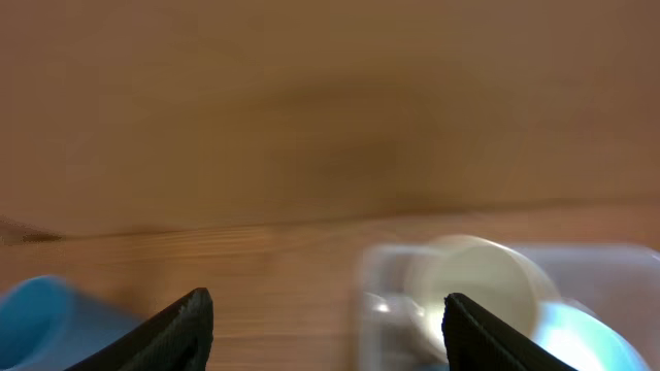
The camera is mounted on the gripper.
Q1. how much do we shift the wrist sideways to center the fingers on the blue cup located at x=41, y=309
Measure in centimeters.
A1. 32.9 centimeters left.

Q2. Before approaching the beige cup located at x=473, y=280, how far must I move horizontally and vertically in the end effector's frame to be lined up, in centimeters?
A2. 10.7 centimeters right, then 10.2 centimeters down.

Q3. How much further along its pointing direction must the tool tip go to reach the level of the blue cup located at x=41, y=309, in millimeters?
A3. 205 millimeters.

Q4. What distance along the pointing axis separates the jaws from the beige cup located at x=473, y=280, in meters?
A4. 0.123 meters.

